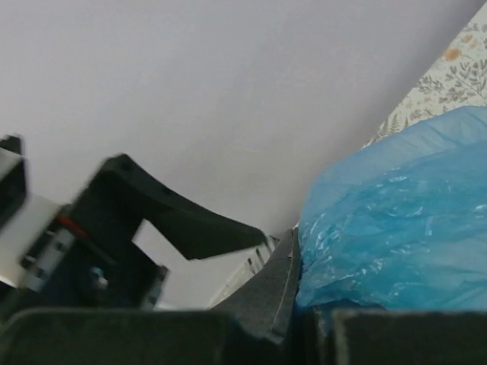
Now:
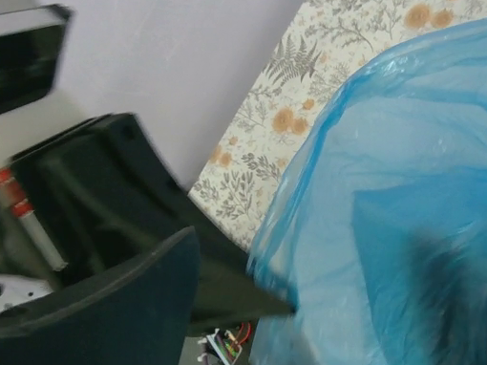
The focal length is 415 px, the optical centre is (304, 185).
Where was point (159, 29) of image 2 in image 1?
[282, 99]
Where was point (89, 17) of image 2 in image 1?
[228, 87]
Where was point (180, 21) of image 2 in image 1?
[300, 95]
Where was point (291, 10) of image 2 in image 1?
[402, 92]
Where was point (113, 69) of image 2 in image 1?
[238, 128]
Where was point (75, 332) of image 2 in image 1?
on the gripper
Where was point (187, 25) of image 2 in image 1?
[306, 98]
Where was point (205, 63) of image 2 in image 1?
[316, 131]
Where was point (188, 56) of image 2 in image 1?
[302, 124]
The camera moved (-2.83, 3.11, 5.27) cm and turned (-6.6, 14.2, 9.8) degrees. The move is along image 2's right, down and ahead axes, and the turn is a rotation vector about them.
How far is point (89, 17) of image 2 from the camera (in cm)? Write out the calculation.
In image 1: (228, 87)
Lens distortion: small
Without the rotation = (228, 87) rotated by (6.6, -14.2, -9.8) degrees = (87, 50)
Shift in y = 50 - 17 = 33 px
Pixels from centre = 50 - 185 = -135 px
Depth = (focal length * move down - pixels from centre * move ahead) / shift = (415 * 3.11 - (-135) * 5.27) / 33 = (1290.65 - (-711.45)) / 33 = 2002.1 / 33 = 60.7 cm
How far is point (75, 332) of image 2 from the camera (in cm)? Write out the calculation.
In image 1: it moves with the camera, so can't triangulate
Depth by eye ~ 7.1 cm
